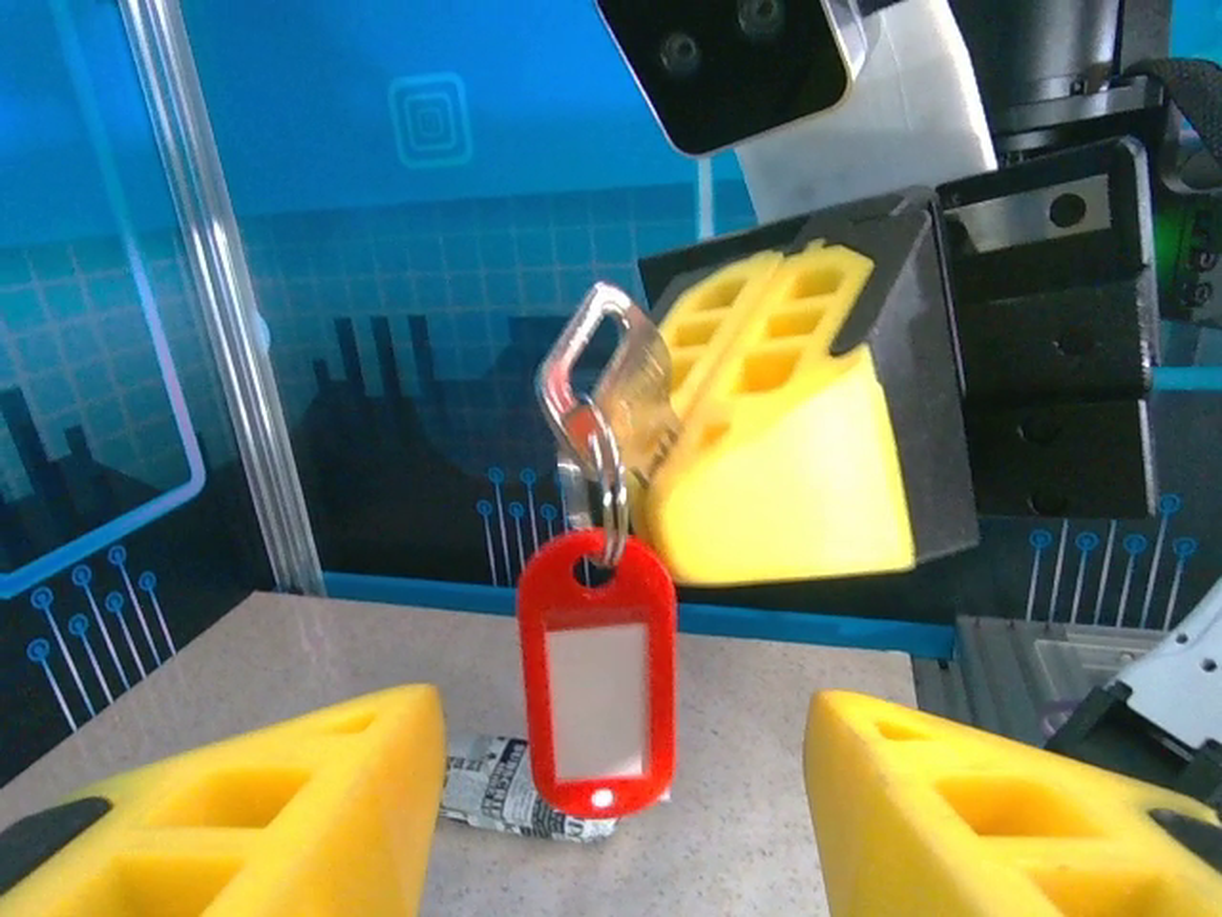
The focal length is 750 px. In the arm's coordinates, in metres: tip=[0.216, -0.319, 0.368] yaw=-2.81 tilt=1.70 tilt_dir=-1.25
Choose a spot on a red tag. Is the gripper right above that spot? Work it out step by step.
Red tag: at (596, 640)
Going straight down, the gripper lands at: (621, 730)
Offset right in the image ≈ -0.002 m
Offset up in the image ≈ 0.003 m
Image right, in the arm's axes = (cos(yaw), sin(yaw)) = (cos(-2.81), sin(-2.81)) = (-0.946, -0.326)
Image up, in the arm's axes = (-sin(yaw), cos(yaw)) = (0.326, -0.946)
Move = offset right × image right + offset up × image up = -0.002 × (-0.946, -0.326) + 0.003 × (0.326, -0.946) = (0.003, -0.002) m
New position = tip + move = (0.216, -0.319) + (0.003, -0.002) = (0.219, -0.321) m
Distance to move = √(0.003² + (-0.002)²) = 0.004 m
Lined up (within 0.02 m)? 0.004 < 0.02, so yes
